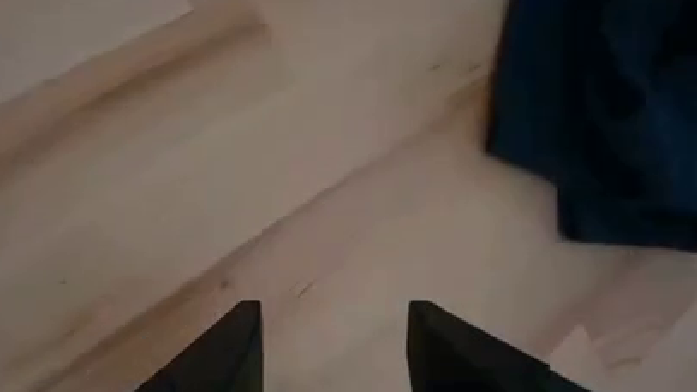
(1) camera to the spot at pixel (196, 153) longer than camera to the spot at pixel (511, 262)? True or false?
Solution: False.
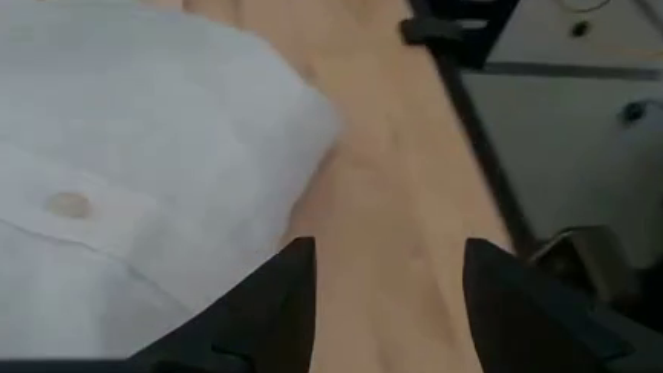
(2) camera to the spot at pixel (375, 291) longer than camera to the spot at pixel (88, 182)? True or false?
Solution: True.
